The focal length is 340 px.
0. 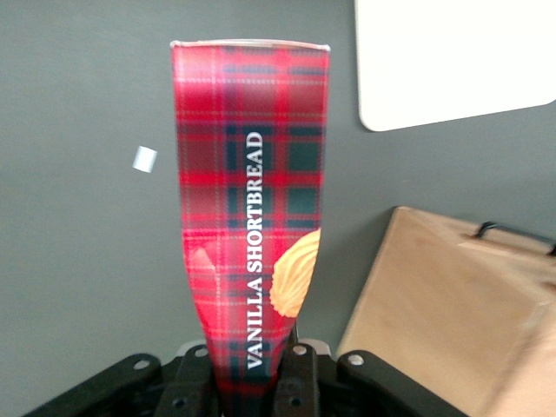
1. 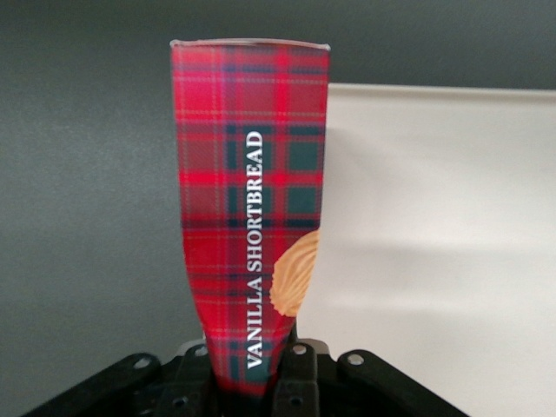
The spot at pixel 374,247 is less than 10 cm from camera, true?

Nope

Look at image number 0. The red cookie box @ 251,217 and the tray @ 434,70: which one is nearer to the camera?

The red cookie box

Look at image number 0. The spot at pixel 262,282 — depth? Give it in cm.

10.3 cm

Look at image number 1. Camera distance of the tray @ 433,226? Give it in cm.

25.0 cm

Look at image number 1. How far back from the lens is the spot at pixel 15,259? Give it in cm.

23.2 cm

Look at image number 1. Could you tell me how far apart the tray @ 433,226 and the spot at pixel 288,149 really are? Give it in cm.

20.0 cm

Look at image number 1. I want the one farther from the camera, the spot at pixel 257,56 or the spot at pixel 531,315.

The spot at pixel 531,315

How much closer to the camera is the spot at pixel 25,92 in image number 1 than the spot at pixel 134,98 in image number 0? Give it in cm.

25.1 cm

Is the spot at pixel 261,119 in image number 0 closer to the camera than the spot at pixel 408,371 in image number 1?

Yep

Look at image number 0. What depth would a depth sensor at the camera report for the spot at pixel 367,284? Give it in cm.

66.4 cm

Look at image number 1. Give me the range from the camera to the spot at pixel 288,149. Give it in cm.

8.7 cm

